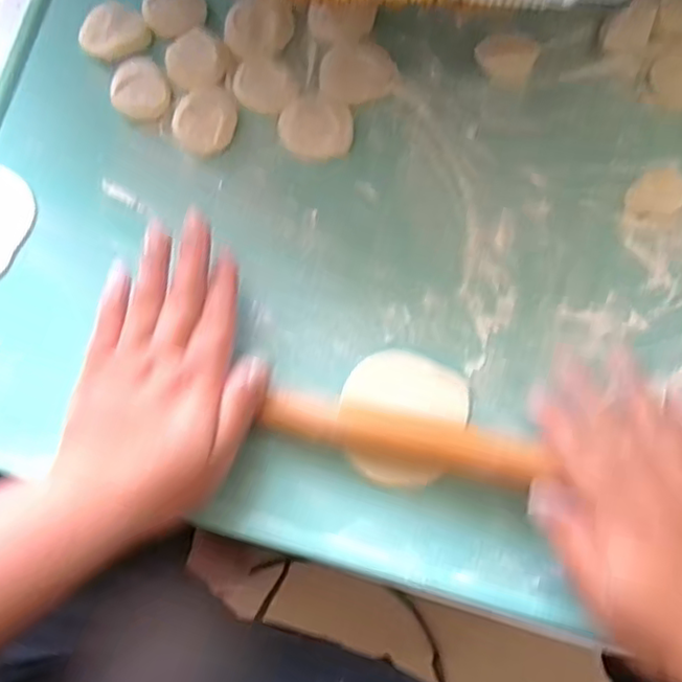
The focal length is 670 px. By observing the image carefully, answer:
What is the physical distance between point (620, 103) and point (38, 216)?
0.346 m

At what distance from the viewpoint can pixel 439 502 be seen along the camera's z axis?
352 mm

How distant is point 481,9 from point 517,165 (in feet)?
0.385

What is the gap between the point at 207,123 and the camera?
0.385 metres

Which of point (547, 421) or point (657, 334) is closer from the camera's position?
point (547, 421)

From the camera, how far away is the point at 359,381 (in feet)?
1.180

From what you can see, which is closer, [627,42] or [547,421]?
[547,421]

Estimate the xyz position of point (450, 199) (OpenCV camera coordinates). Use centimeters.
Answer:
(6.2, -8.1, 38.2)

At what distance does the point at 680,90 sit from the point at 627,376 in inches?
7.36

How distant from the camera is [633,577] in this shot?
0.288 m

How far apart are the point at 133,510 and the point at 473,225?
0.233 metres

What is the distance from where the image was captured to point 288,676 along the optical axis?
31.3cm

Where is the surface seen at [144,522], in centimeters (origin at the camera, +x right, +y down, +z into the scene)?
(-8.8, 8.1, 29.9)

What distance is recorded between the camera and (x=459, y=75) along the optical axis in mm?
398

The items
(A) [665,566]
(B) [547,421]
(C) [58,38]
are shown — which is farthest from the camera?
(C) [58,38]

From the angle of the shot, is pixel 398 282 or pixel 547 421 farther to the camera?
pixel 398 282

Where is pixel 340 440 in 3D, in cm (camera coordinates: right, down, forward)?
(0.0, 5.1, 33.8)

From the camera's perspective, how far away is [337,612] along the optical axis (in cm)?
84.8

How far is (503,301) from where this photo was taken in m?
0.371

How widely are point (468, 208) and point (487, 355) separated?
85 millimetres

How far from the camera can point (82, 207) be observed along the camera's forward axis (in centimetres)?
38.3

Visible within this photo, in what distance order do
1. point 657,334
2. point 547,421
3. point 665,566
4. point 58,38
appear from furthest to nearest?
point 58,38, point 657,334, point 547,421, point 665,566

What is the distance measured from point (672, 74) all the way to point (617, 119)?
4.1 centimetres
